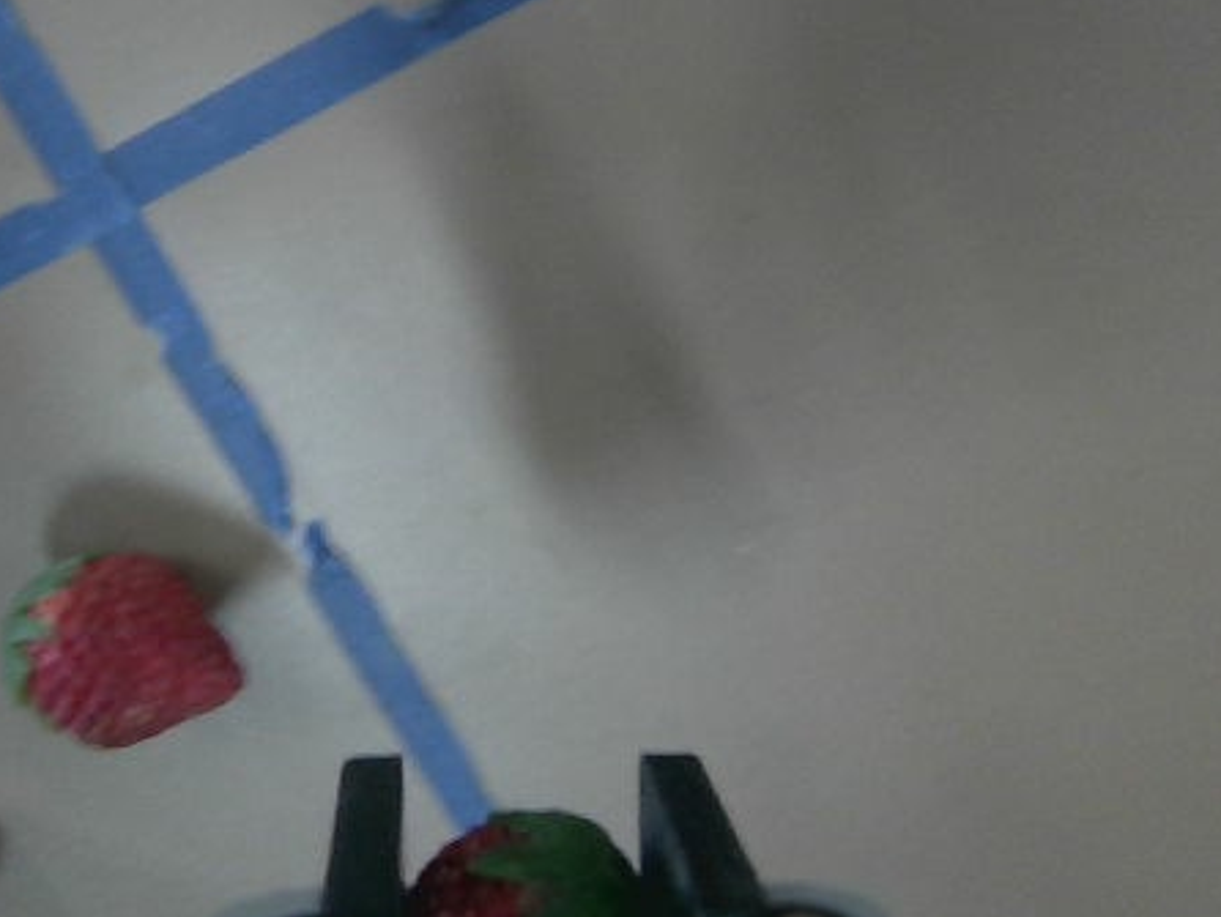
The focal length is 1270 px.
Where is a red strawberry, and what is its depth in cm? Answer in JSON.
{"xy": [121, 658], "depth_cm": 19.5}
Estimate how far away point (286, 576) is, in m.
0.218
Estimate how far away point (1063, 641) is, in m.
0.214
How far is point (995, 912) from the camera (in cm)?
23.3
